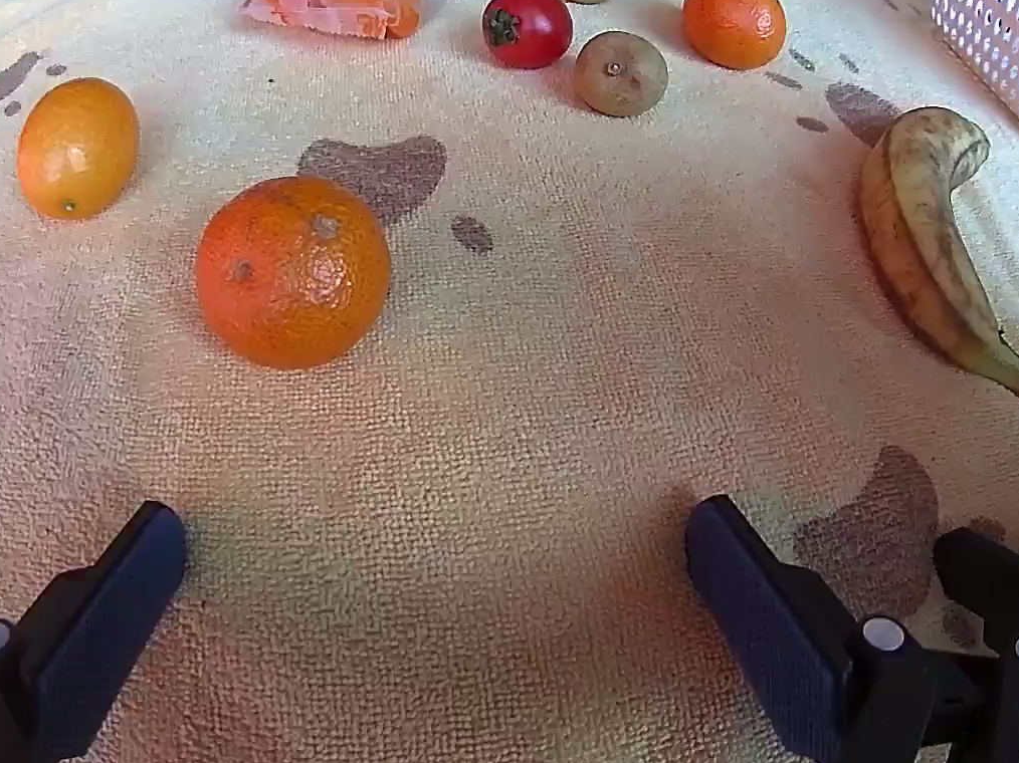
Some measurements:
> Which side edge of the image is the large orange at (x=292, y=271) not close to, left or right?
Right
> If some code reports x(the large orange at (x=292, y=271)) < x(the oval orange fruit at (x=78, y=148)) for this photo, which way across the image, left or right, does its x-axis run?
Left
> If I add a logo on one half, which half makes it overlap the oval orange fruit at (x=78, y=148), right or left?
Left
